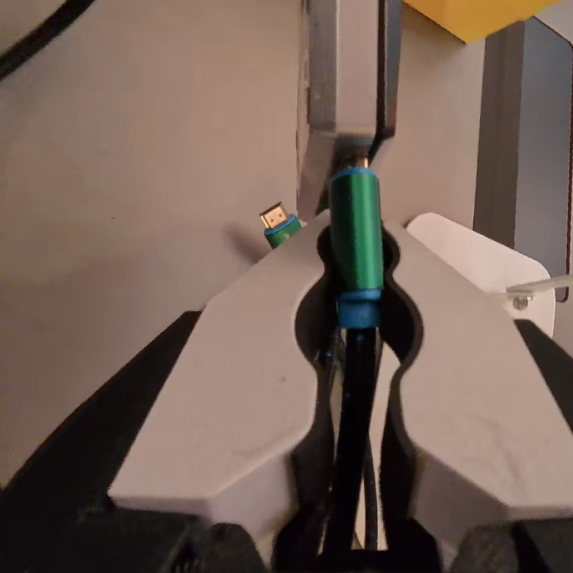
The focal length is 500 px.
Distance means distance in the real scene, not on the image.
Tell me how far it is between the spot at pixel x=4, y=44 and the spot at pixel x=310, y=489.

The direct distance between the spot at pixel x=4, y=44 and the spot at pixel x=310, y=489 works out to 26.0 centimeters.

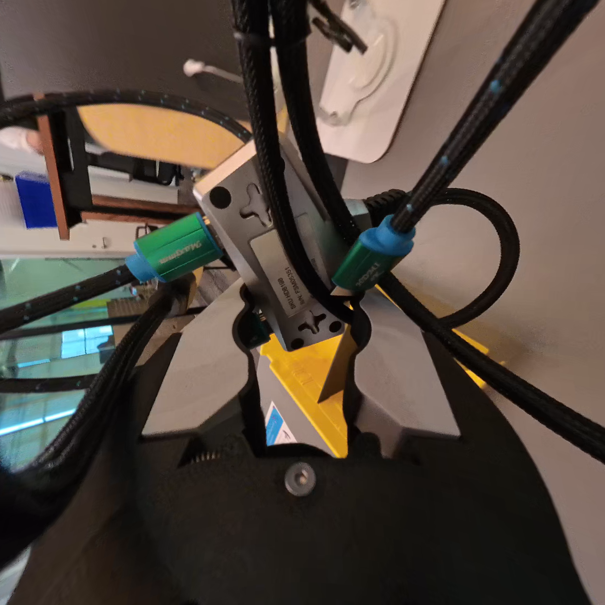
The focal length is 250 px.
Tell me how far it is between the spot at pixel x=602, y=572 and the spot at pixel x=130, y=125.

The direct distance between the spot at pixel x=602, y=572 and the spot at pixel x=130, y=125 works out to 64.3 centimeters.

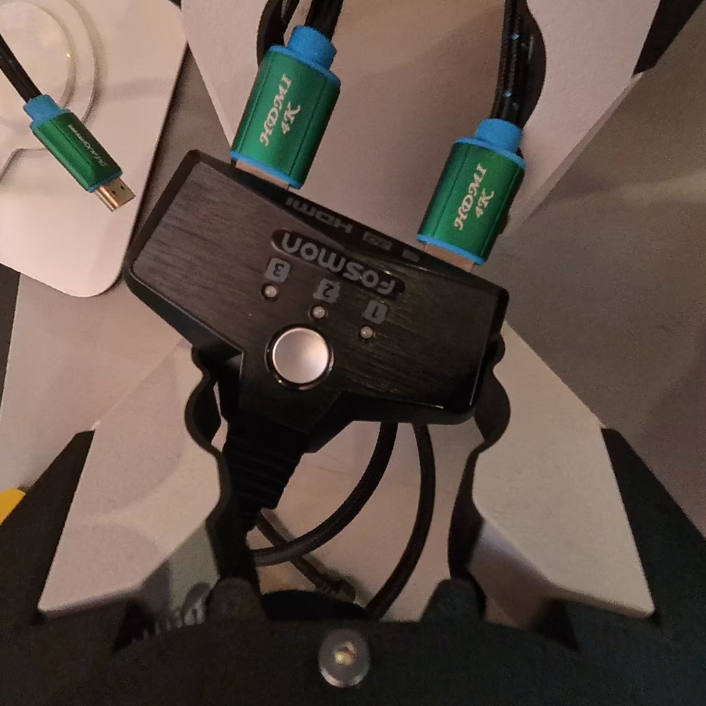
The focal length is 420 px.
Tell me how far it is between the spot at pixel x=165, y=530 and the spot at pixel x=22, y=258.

The direct distance between the spot at pixel x=165, y=530 and the spot at pixel x=22, y=258 works out to 28.0 centimeters.

